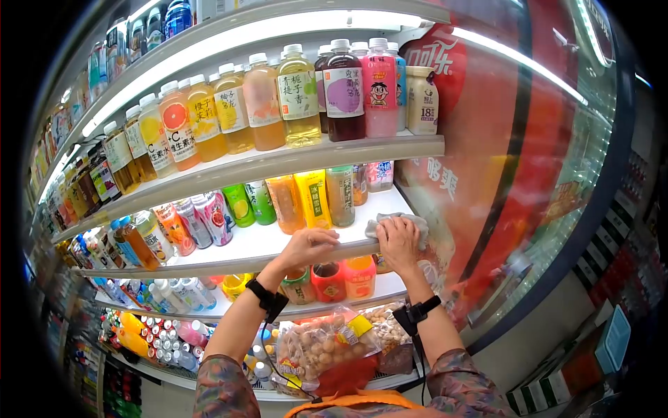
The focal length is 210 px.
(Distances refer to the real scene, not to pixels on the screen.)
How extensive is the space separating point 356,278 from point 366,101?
1.507 ft

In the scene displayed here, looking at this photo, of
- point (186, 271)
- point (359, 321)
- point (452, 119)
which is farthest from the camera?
point (359, 321)

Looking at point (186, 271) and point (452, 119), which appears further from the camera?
point (186, 271)

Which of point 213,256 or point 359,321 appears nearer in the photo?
point 213,256

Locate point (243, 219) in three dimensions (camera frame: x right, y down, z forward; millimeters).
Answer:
(-285, 15, 529)

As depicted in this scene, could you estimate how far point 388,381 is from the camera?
0.625m

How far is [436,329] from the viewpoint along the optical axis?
0.339 metres

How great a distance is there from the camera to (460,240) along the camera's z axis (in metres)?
0.441

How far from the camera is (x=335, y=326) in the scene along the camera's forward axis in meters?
0.556

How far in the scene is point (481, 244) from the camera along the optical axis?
33.3cm

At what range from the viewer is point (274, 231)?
59.9cm

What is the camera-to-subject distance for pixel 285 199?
1.498 ft

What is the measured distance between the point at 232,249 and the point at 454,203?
0.618 meters

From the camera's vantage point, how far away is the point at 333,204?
0.488 metres

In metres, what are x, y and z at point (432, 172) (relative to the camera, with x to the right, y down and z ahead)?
(0.197, -0.098, 0.470)

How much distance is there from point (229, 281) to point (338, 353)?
386 millimetres

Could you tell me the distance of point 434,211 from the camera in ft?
1.634

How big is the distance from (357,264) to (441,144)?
375 mm

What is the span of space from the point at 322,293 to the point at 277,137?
451 mm

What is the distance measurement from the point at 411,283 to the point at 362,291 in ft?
0.864

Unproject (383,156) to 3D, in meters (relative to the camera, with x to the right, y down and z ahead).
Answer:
(0.060, -0.102, 0.365)

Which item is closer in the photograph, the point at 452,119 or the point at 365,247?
the point at 452,119

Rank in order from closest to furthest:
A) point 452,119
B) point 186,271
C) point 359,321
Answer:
1. point 452,119
2. point 186,271
3. point 359,321
